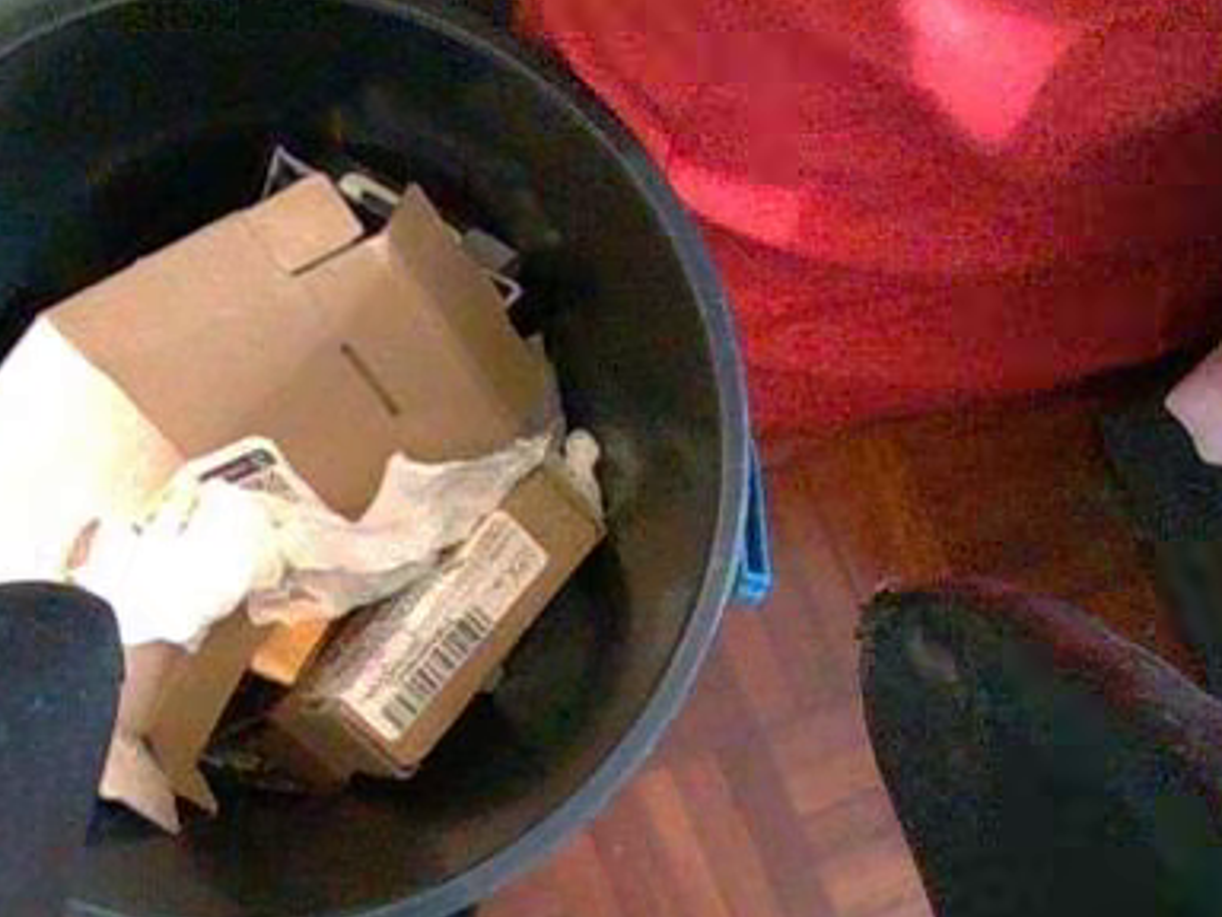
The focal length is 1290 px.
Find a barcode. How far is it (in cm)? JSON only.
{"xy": [437, 679], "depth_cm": 49.8}
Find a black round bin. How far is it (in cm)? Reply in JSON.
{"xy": [252, 437], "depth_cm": 48.8}
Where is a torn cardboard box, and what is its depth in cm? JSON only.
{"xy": [240, 370], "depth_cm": 47.2}
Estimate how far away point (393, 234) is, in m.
0.45
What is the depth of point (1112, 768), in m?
0.07
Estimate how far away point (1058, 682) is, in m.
0.08
